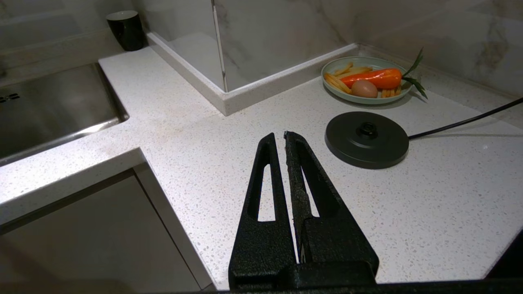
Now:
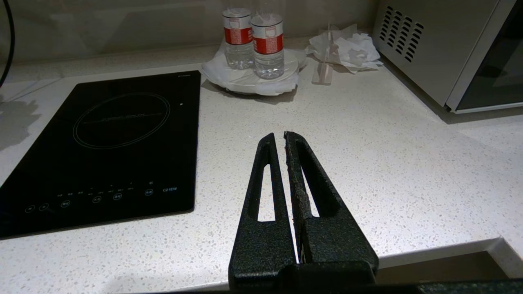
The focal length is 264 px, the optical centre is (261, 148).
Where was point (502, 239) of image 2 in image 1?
out of view
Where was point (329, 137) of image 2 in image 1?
[443, 140]
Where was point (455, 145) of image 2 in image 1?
out of view
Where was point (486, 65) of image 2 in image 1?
out of view
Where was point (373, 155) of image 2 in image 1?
[495, 163]
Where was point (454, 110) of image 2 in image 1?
out of view
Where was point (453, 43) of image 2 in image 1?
out of view
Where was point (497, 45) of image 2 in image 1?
out of view
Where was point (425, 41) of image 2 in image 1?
out of view
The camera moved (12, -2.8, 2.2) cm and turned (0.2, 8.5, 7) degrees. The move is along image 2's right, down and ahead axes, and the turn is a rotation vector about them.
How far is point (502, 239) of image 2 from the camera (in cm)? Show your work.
Match in image 1: out of view, so can't triangulate
Depth: about 33.2 cm
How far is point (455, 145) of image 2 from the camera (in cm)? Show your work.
Match in image 1: out of view, so can't triangulate
Depth: about 45.2 cm
